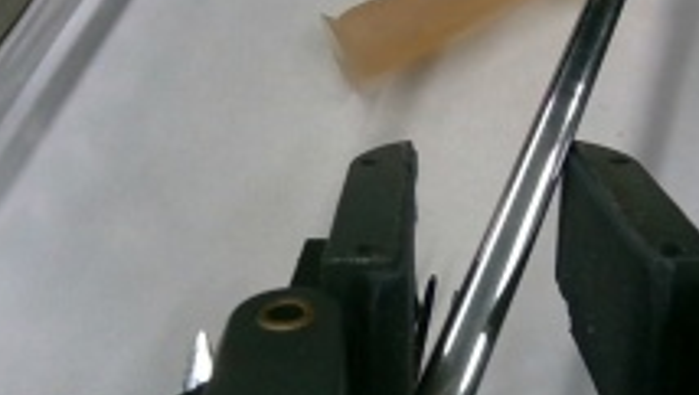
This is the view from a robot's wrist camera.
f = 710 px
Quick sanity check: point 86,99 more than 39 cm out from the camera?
No.

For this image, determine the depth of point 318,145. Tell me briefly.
18.1 cm.

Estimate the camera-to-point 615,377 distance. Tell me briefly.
8.2 cm, roughly.

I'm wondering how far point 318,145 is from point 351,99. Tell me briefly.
About 1.5 cm apart.

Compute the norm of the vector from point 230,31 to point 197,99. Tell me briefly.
The distance is about 2.2 cm.

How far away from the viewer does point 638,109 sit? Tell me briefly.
It's about 17.4 cm away.

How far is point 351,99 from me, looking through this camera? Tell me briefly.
Roughly 18.4 cm.

